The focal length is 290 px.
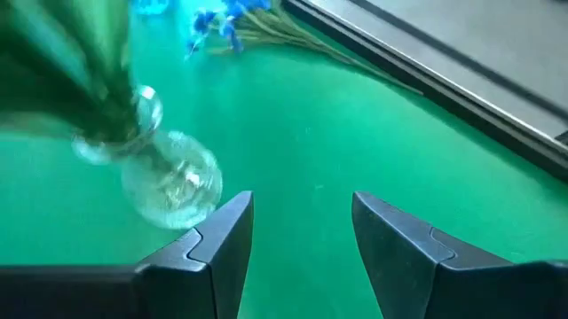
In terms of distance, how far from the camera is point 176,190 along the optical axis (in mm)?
242

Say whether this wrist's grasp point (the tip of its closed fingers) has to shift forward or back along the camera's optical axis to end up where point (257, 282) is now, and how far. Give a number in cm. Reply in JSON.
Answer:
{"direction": "forward", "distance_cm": 13.4}

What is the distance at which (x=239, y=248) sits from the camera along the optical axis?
8.3cm

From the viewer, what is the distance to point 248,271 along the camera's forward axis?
248 millimetres

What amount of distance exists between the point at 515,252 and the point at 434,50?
4.929 ft

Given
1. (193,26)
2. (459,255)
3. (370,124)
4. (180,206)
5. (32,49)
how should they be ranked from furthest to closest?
(193,26) → (370,124) → (180,206) → (32,49) → (459,255)

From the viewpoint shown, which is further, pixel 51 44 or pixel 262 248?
pixel 262 248

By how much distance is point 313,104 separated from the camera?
32.9 cm

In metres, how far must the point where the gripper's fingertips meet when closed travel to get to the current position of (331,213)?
0.166

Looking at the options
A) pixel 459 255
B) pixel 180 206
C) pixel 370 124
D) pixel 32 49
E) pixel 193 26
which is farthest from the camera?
pixel 193 26

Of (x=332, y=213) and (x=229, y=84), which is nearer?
(x=332, y=213)

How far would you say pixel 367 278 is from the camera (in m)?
0.240

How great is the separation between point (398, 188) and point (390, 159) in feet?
0.101

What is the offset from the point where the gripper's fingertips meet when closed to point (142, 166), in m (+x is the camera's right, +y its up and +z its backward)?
(-0.117, 0.011, -0.110)

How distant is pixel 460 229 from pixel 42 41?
310mm

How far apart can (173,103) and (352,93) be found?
0.691 feet

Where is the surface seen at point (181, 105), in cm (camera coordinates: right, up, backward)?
(-11.8, 6.0, -33.9)

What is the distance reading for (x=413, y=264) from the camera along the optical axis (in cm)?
6.6

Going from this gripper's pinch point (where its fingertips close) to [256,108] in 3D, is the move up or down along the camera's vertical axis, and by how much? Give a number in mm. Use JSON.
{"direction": "up", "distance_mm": 74}

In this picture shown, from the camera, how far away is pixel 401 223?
7.7 centimetres

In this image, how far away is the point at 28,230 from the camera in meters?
0.277

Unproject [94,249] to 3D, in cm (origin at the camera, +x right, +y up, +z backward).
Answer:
(-17.4, -8.6, -26.4)

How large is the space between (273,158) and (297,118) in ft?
0.183

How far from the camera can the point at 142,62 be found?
14.84 inches

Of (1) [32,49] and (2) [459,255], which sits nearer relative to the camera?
(2) [459,255]

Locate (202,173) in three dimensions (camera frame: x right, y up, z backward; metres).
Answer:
(-0.070, -0.015, -0.255)

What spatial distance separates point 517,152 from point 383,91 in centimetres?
14.5
